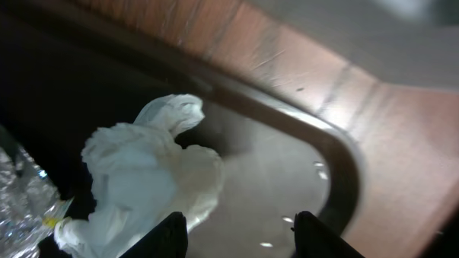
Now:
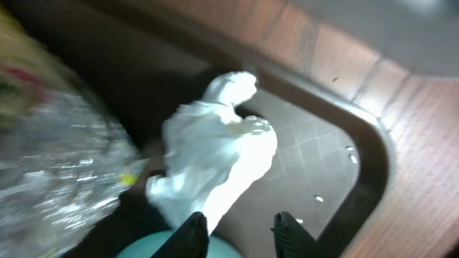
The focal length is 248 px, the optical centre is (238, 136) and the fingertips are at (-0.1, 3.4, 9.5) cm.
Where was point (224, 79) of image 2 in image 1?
[162, 103]
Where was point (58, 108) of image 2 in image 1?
out of view
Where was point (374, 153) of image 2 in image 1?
[343, 167]
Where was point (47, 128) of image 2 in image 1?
out of view
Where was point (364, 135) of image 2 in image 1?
[333, 150]
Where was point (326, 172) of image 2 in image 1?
[294, 191]
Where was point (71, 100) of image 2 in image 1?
out of view
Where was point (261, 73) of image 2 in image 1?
[212, 87]
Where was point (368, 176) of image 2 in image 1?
[339, 192]
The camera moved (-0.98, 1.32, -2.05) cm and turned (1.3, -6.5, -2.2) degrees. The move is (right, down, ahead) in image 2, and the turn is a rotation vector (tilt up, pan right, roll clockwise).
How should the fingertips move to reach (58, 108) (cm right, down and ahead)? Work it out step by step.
In image 1: out of view, so can't triangulate
Depth ≈ 10.9 cm
Right of the camera = (x − centre x) × depth ÷ focal length = (58 − 238) × 10.9 ÷ 248 = -7.9 cm
Down from the camera = (y − centre y) × depth ÷ focal length = (108 − 136) × 10.9 ÷ 248 = -1.2 cm
From the fingertips = (right, down, depth) − fingertips = (-7.9, -1.2, 10.9) − (-0.1, 3.4, 9.5) = (-7.8, -4.6, 1.4) cm
Between the fingers? no
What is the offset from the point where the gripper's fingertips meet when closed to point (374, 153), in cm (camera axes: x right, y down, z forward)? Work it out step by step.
In image 1: (343, 167)
Lens distortion: small
Corrected for the turn = (343, 167) rotated by (-1.3, 6.5, 2.2) degrees = (377, 180)
Shift in y = 180 − 153 = 27 px
Pixels from centre = 180 − 136 = 44 px
Depth = (focal length × move down − pixels from centre × move ahead) ÷ shift = (248 × 1.32 − 44 × (-2.05)) ÷ 27 = (327.36 − (-90.2)) ÷ 27 = 417.56 ÷ 27 = 15.5 cm
Right of the camera = (x − centre x) × depth ÷ focal length = (374 − 238) × 15.5 ÷ 248 = 8.5 cm
Down from the camera = (y − centre y) × depth ÷ focal length = (153 − 136) × 15.5 ÷ 248 = 1.1 cm
From the fingertips = (right, down, depth) − fingertips = (8.5, 1.1, 15.5) − (-0.1, 3.4, 9.5) = (8.6, -2.3, 6.0) cm
Between the fingers? no
